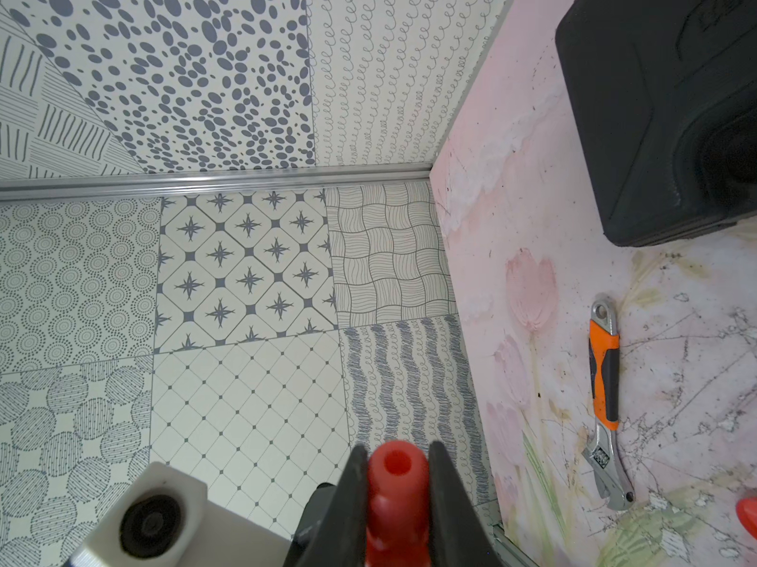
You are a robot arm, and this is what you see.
How far should the fingers shift up or down, in the wrist frame, to be in line with the black case at (688,78) in millimeters? Return JSON. Positive means up.
Answer:
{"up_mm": 102}
